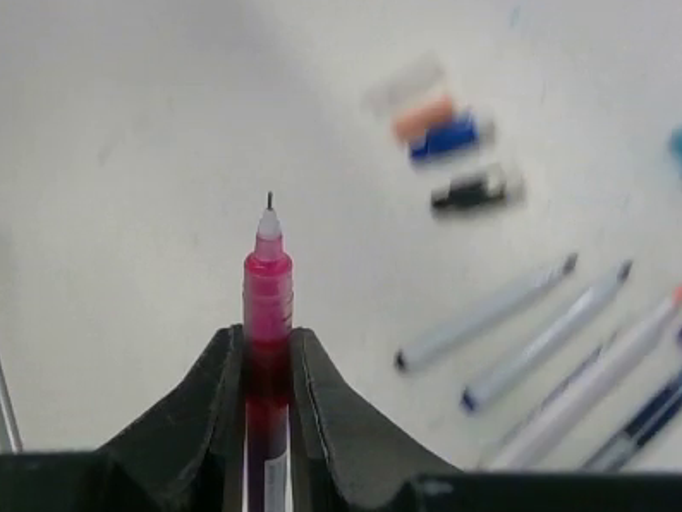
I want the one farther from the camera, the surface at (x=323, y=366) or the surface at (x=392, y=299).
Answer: The surface at (x=392, y=299) sits farther back.
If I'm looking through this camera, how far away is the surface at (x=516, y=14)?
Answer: Maybe 354mm.
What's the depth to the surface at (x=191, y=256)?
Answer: It's about 374mm away.
